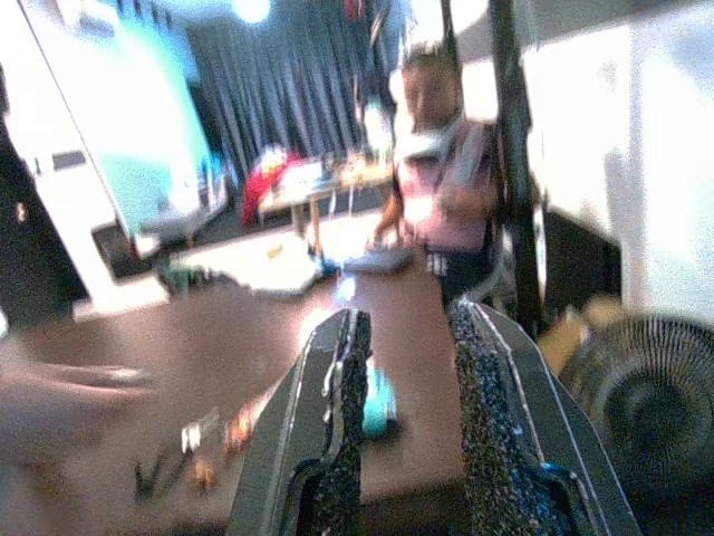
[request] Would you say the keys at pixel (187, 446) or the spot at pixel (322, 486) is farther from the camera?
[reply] The keys at pixel (187, 446).
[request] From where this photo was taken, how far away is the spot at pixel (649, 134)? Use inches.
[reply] Its depth is about 41.1 inches.
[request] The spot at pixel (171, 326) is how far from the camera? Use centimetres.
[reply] Roughly 90.2 centimetres.
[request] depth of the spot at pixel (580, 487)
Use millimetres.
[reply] It's 62 millimetres away.
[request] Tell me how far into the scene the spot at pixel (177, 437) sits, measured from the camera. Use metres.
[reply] It's roughly 0.557 metres from the lens.
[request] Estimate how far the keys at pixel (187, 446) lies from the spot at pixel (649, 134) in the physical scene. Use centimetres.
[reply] I get 113.3 centimetres.
